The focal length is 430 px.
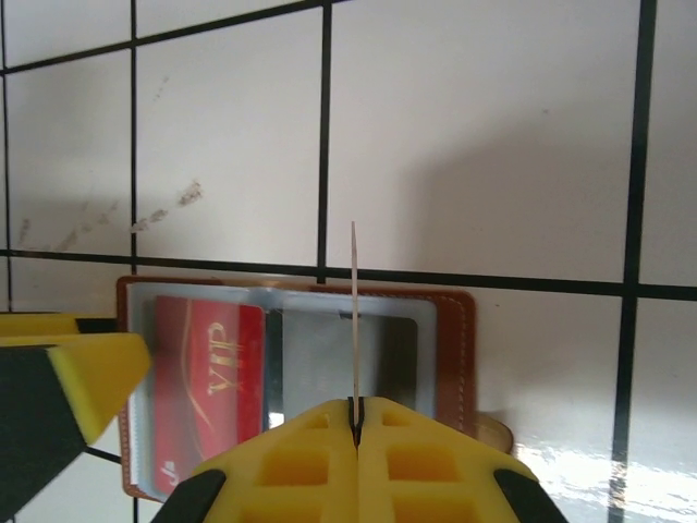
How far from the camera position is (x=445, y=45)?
140 millimetres

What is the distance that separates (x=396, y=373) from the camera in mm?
142

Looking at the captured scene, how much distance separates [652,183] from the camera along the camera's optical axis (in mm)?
119

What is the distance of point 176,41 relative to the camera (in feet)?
0.611

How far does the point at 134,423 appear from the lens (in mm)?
192

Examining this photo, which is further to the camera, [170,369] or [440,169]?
[170,369]

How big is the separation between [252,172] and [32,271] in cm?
15.4

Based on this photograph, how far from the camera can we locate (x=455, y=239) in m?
0.142

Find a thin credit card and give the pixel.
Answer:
(354, 316)

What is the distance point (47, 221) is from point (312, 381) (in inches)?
6.97

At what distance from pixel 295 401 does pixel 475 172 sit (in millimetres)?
101

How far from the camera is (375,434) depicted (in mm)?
74

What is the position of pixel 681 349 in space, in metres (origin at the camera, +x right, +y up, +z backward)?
(0.093, -0.023, -0.119)

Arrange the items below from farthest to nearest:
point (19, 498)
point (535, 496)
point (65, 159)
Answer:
point (65, 159), point (19, 498), point (535, 496)

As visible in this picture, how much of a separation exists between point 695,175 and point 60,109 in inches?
10.61

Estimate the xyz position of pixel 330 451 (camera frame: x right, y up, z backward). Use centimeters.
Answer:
(-0.3, -3.0, -6.9)

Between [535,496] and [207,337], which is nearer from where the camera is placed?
[535,496]

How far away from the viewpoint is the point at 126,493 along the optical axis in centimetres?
19.9
